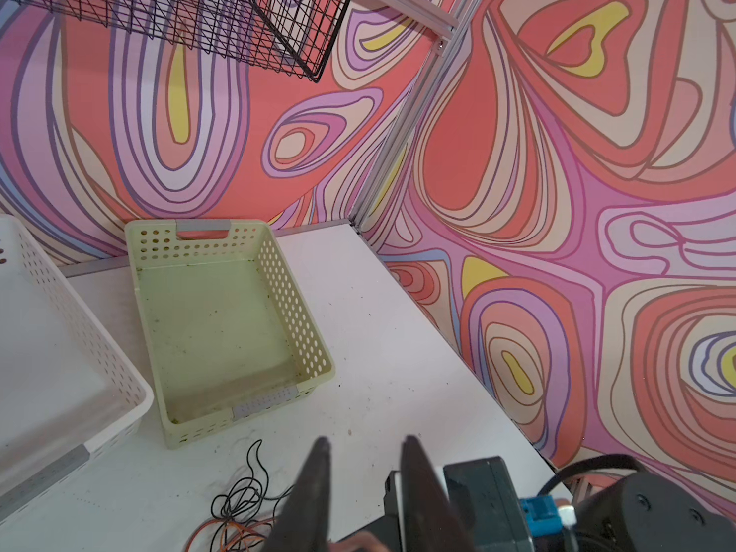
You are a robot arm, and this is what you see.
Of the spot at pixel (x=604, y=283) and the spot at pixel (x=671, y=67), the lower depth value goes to the spot at pixel (x=671, y=67).
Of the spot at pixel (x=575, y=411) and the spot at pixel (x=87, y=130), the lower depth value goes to the spot at pixel (x=87, y=130).
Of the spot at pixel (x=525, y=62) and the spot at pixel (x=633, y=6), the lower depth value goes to the spot at pixel (x=633, y=6).
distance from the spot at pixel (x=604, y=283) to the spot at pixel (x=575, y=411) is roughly 24 centimeters
